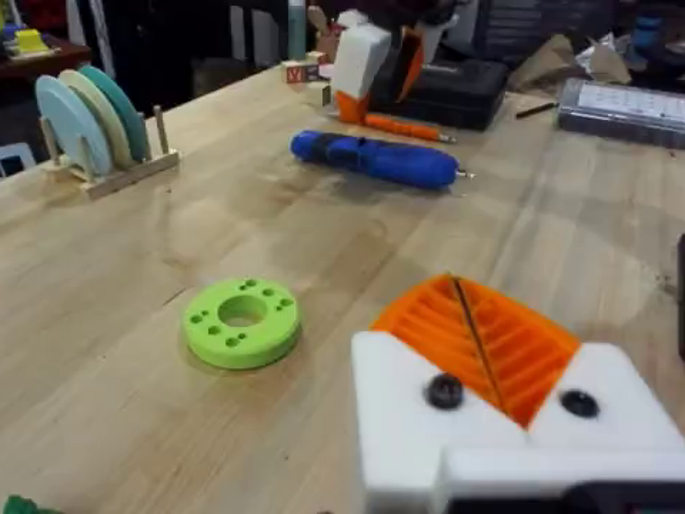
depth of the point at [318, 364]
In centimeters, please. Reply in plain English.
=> 38.2 centimetres or so.
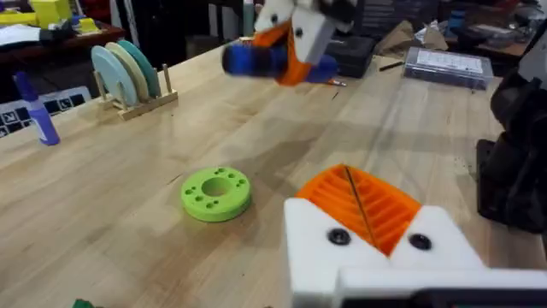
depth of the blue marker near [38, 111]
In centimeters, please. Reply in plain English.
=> 47.4 centimetres or so.
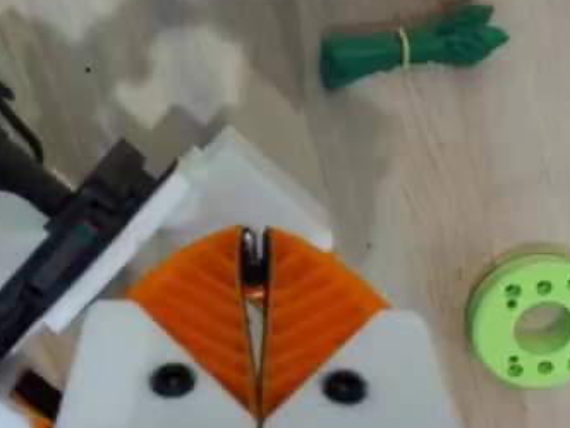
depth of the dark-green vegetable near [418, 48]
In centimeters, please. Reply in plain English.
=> 35.4 centimetres or so.
